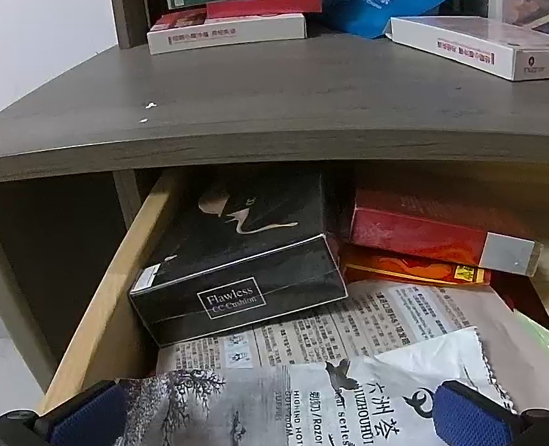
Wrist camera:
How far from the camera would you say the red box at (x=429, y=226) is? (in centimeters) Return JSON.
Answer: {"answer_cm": 23.1}
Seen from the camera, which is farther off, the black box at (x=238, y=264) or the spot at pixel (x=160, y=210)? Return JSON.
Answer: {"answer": "spot at pixel (x=160, y=210)"}
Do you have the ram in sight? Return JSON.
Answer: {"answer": false}
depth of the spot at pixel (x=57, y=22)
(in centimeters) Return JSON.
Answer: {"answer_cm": 75.4}
